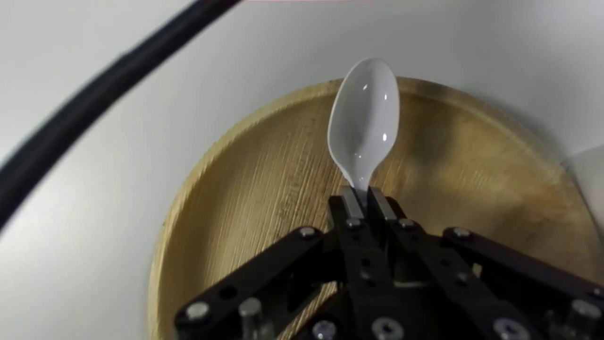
I want to know how far the white plastic spoon located at x=366, y=117 is from the camera. Answer in cm. Round it. Just the number.
Answer: 17
If you stretched a string from the point at x=358, y=306 straight to the white plastic spoon located at x=366, y=117, how long would it be? Answer in cm. Round it. Just the number.
Answer: 11
Tell me the distance from the camera to the point at x=477, y=307. Answer in cm. Round it. Just the number.
Answer: 8
Pick the farther one: the point at x=358, y=306 or the point at x=213, y=135.
Answer: point at x=213, y=135
Which is farther out, the point at x=246, y=134 or the point at x=116, y=61?
Answer: point at x=116, y=61
Let me know whether the round wooden plate located at x=246, y=212 is farther from the camera than 30 centimeters. True or false?
Answer: false
